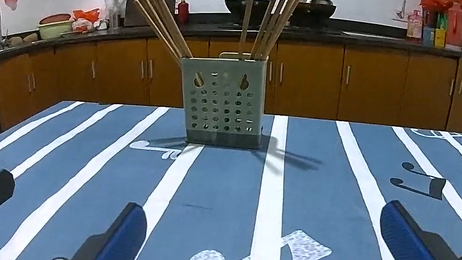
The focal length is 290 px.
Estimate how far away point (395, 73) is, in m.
1.534
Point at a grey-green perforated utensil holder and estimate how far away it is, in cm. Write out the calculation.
Position in the image: (223, 103)
Edge pixels: (183, 96), (263, 102)
Apparent span = √((263 − 183)² + (102 − 96)²) = 80 px
Real span ≈ 12.8 cm
Depth = focal length × real span / apparent span = 290 × 12.8 / 80 = 46.4 cm
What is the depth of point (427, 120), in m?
1.624
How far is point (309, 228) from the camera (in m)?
0.286
